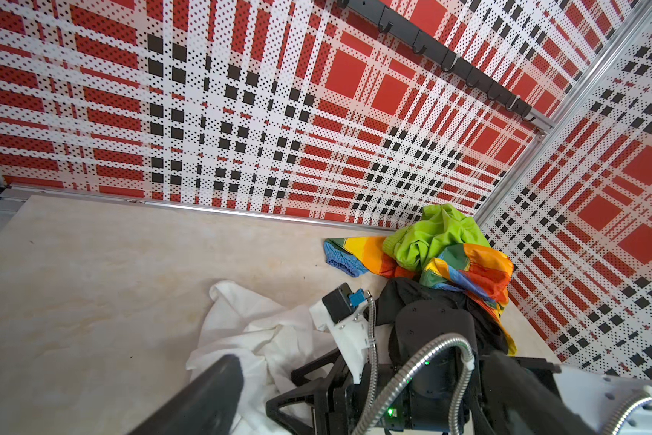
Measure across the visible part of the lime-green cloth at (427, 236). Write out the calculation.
Physical size: about 24.5 cm
Edge pixels: (384, 251), (474, 221)
Size in the image = sqrt((474 - 384)^2 + (251 - 221)^2) = 95 px
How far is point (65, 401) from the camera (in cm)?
27.4
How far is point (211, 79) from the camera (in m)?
0.45
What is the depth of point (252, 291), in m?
0.46
